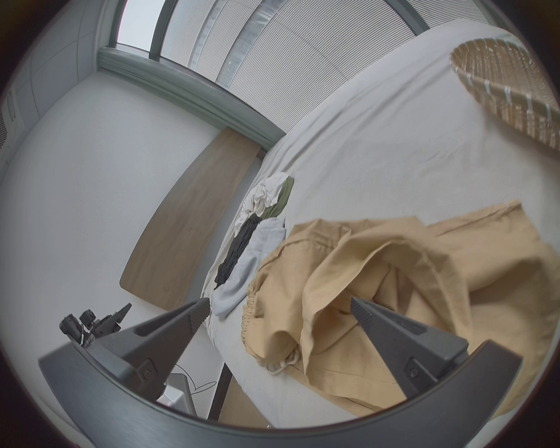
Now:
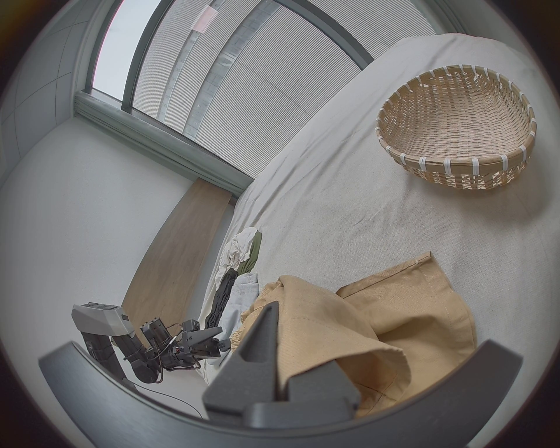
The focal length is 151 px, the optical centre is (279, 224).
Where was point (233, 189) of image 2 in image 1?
[263, 141]
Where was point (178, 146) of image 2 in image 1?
[208, 91]
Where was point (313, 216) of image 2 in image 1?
[366, 154]
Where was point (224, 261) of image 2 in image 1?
[247, 207]
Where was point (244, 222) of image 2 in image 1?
[274, 170]
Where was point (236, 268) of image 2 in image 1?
[260, 214]
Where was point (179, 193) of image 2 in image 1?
[206, 141]
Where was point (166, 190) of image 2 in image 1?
[191, 138]
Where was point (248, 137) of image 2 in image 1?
[286, 86]
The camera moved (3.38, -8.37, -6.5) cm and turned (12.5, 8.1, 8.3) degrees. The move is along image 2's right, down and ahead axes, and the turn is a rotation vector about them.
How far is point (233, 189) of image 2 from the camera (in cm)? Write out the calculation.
Same point in image 1: (263, 141)
Lens distortion: too large to triangulate
Depth by eye ≈ 143.9 cm
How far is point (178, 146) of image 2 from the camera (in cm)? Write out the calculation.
Same point in image 1: (208, 91)
Lens distortion: too large to triangulate
Depth by eye ≈ 107.6 cm
